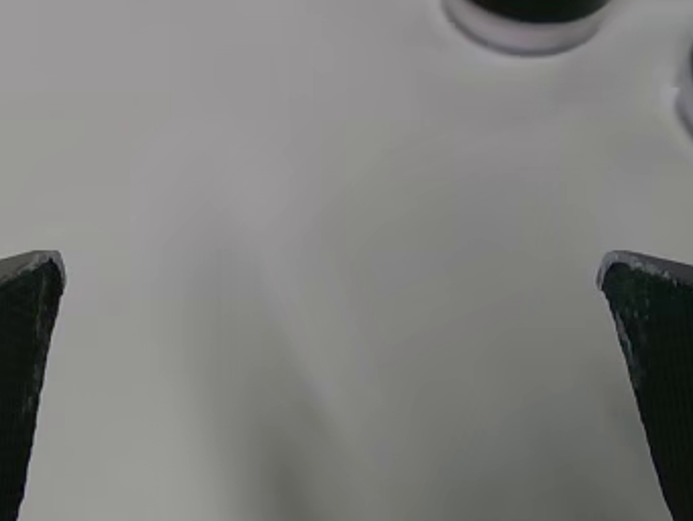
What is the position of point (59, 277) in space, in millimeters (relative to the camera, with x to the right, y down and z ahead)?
(-36, 2, 98)

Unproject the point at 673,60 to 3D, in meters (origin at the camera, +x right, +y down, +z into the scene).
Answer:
(0.096, -0.060, 0.244)

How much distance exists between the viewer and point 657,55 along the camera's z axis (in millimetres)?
245

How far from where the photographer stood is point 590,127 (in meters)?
0.23

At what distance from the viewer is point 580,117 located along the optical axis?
0.763 feet

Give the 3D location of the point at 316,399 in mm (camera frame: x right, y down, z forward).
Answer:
(-8, 32, 188)

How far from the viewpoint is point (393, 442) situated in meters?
0.18

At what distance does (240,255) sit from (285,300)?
18 mm

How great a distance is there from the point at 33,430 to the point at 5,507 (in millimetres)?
11

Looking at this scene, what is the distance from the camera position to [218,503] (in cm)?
17.5

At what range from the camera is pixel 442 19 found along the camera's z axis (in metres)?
0.25

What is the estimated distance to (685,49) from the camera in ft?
0.81

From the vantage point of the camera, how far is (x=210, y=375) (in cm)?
19.0

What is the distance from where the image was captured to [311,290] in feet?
0.66
